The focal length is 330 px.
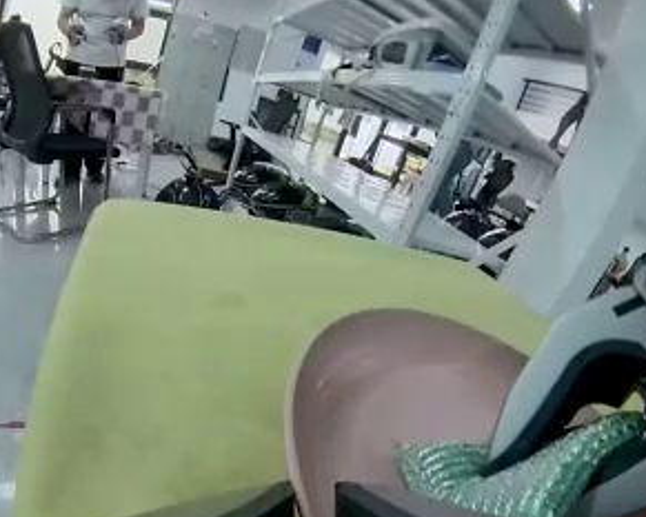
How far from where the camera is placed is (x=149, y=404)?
0.446 ft

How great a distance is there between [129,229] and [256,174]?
2.229 m

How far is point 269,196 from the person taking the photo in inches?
84.67

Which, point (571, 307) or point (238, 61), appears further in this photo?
point (238, 61)

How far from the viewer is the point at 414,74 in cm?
91.5

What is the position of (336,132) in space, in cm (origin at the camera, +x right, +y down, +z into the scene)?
(27.1, -255.4, 672.2)

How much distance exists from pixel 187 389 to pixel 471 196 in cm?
558.5

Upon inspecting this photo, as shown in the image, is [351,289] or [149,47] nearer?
[351,289]

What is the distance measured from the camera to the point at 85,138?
1.567 m

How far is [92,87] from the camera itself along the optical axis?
157.3 cm

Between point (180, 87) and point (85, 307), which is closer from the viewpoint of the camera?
point (85, 307)

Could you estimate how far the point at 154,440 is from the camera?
0.396 feet

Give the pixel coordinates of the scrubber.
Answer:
(527, 475)

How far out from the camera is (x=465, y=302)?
1.398ft

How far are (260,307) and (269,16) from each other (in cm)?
588.9

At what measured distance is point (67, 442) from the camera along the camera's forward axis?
99 mm

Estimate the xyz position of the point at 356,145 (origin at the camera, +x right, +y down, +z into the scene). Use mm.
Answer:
(677, -2325, 6857)

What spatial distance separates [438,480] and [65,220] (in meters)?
2.209
